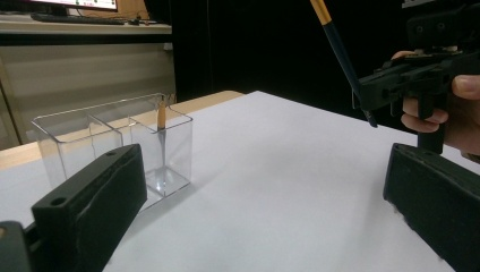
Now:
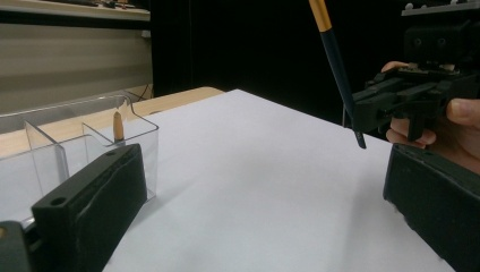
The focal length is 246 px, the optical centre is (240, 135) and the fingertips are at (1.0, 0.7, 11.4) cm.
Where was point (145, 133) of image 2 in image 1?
[181, 123]
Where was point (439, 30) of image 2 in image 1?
[437, 15]
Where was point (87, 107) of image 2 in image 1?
[132, 103]
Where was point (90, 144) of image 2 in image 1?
[139, 130]
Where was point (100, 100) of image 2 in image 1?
[142, 97]
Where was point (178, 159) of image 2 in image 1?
[208, 152]
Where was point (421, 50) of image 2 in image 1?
[423, 36]
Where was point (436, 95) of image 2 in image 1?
[438, 73]
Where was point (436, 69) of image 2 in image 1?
[439, 52]
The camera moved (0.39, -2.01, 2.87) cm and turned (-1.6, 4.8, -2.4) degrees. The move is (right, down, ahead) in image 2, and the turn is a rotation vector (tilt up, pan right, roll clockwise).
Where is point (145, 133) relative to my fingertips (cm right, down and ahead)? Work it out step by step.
Same point in image 1: (181, 123)
Lens distortion: small
Corrected for the turn = (181, 123) rotated by (1.6, -4.8, 2.4) degrees = (159, 113)
Parallax in y = 113 - 133 = -20 px
Pixels from centre = 113 - 135 = -22 px
Depth = (focal length · move down - pixels from centre · move ahead) / parallax = (246 · (-2.01) - (-22) · 2.87) / (-20) = (-494.46 - (-63.14)) / (-20) = -431.32 / (-20) = 21.6 cm
Right of the camera = (x - centre x) · depth / focal length = (145 - 240) · 21.6 / 246 = -8.3 cm
Down from the camera = (y - centre y) · depth / focal length = (133 - 135) · 21.6 / 246 = -0.2 cm
From the fingertips = (right, down, depth) - fingertips = (-8.3, -0.2, 21.6) - (1.0, 0.7, 11.4) = (-9.3, -0.9, 10.2) cm
Would closing now pinch that exact spot? no
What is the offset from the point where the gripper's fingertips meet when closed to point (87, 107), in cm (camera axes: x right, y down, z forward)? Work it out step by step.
Same point in image 1: (132, 103)
Lens distortion: small
Corrected for the turn = (132, 103) rotated by (1.6, -4.8, 2.4) degrees = (108, 89)
Parallax in x = 108 - 87 = 21 px
Pixels from centre = 108 - 240 = -132 px
Depth = (focal length · move right - pixels from centre · move ahead) / parallax = (246 · 0.39 - (-132) · 2.87) / 21 = (95.94 - (-378.84)) / 21 = 474.78 / 21 = 22.6 cm
Right of the camera = (x - centre x) · depth / focal length = (87 - 240) · 22.6 / 246 = -14.1 cm
Down from the camera = (y - centre y) · depth / focal length = (107 - 135) · 22.6 / 246 = -2.6 cm
From the fingertips = (right, down, depth) - fingertips = (-14.1, -2.6, 22.6) - (1.0, 0.7, 11.4) = (-15.1, -3.3, 11.2) cm
Would closing now pinch that exact spot? no
